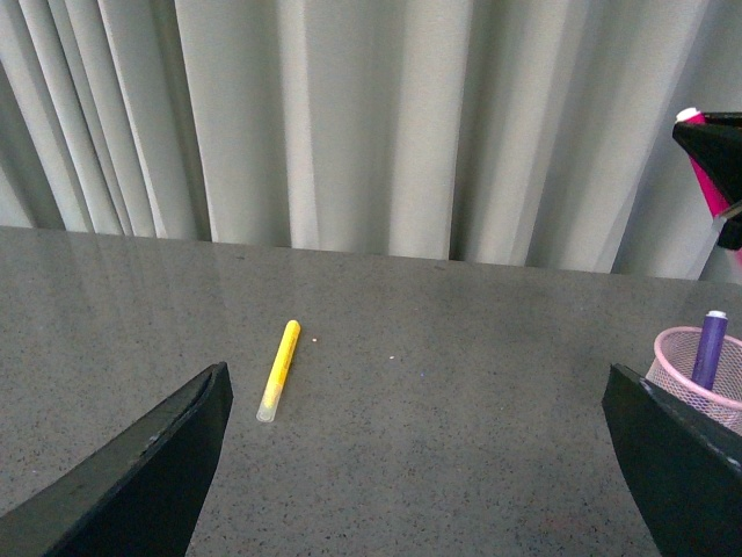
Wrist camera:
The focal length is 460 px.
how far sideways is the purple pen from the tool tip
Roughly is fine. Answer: 26 centimeters right, more or less.
